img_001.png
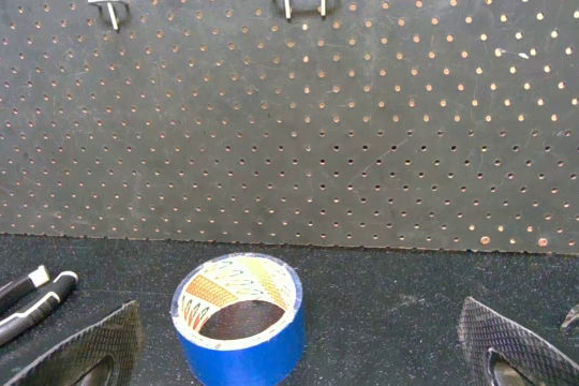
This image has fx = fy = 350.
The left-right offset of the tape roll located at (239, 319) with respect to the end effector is 0.053 metres to the left.
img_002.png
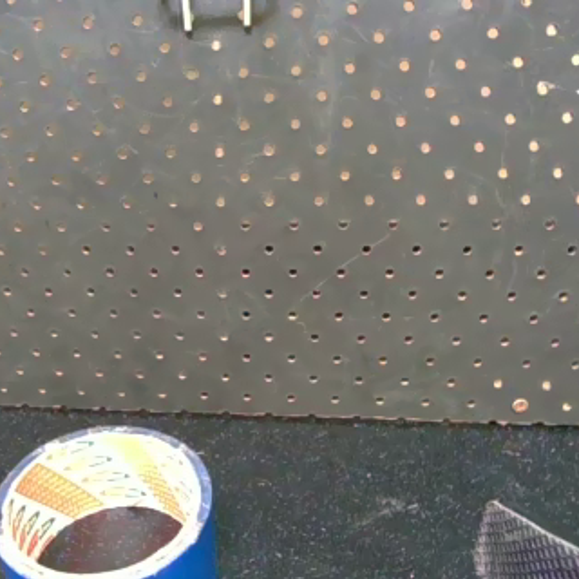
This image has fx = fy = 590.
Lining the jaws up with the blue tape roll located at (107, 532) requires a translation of 0.053 metres to the left and 0.153 metres down.
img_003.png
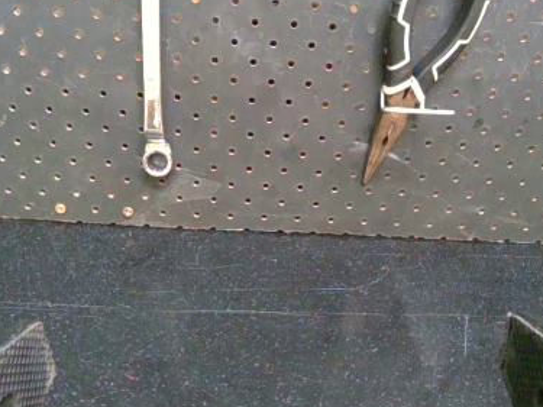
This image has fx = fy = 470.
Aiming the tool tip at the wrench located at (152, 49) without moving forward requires 0.091 metres to the left and 0.008 metres up.
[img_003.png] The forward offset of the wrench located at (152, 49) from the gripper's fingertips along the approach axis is 0.240 metres.
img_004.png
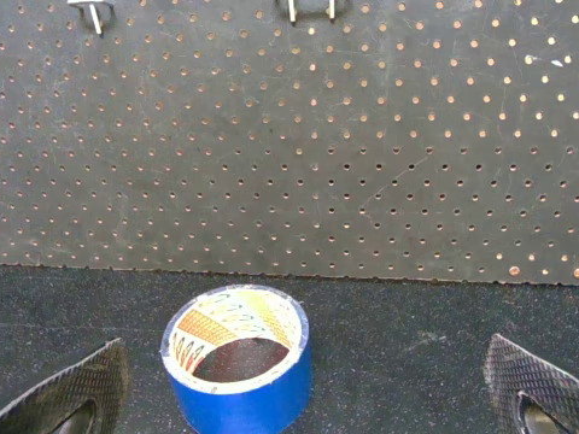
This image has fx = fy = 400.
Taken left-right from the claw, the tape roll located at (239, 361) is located 0.052 metres to the left.
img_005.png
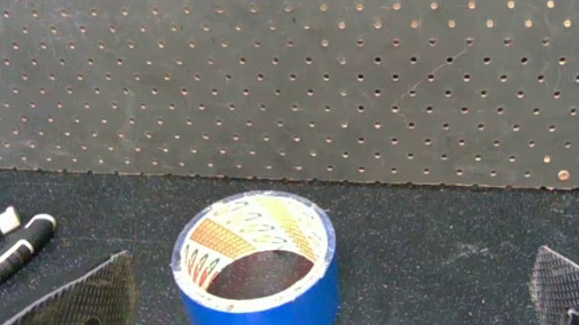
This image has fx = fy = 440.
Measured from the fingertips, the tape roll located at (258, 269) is 0.213 metres away.
